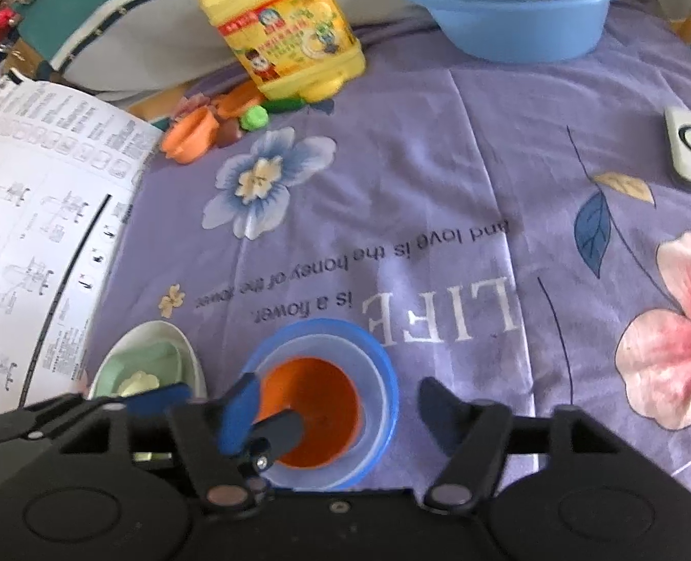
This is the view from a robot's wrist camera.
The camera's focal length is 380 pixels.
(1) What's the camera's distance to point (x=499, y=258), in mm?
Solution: Roughly 245 mm.
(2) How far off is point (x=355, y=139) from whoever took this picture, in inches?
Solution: Roughly 14.8 in.
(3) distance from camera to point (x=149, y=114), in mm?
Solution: Roughly 661 mm.
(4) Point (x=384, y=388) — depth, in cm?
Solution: Roughly 19.1 cm.
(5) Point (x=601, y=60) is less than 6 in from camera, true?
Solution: Nope.
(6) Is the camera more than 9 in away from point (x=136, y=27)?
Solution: Yep.
